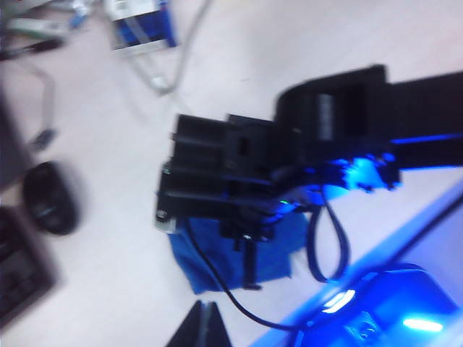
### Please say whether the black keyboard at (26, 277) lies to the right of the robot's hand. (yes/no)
No.

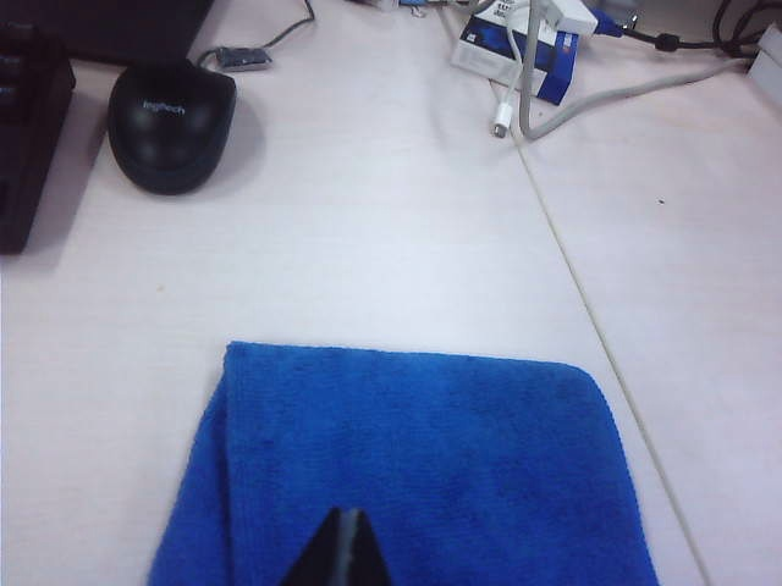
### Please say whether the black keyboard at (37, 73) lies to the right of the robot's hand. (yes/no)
No.

